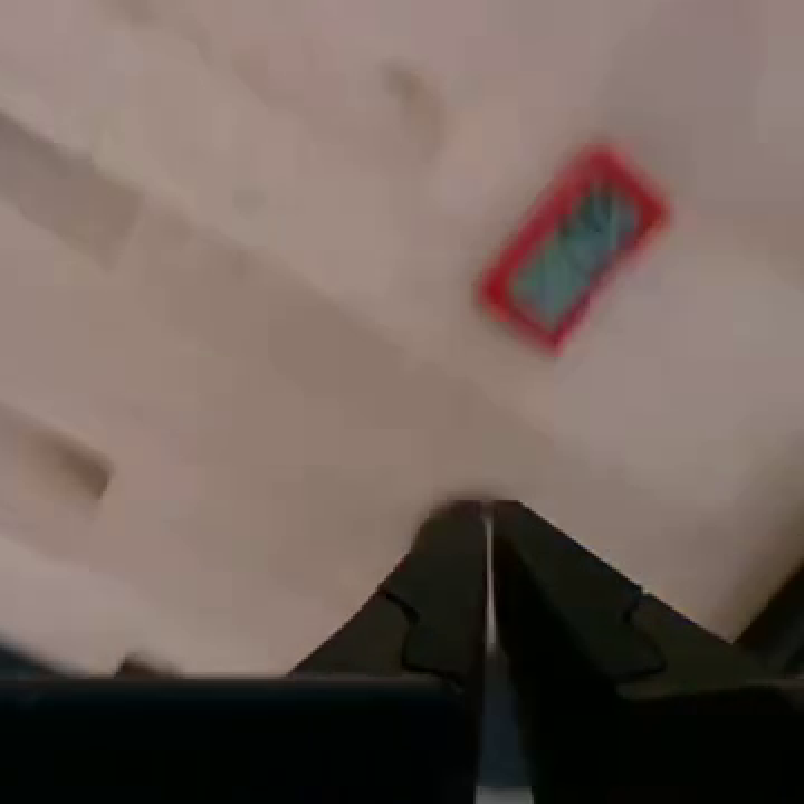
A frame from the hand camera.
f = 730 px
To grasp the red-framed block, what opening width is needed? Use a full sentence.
The breadth of the red-framed block is about 3.4 cm.
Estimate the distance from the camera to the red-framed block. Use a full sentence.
The z-distance from the camera to the red-framed block is 23.5 cm.
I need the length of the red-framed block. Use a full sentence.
Measured end to end, the red-framed block is approximately 6.5 cm.
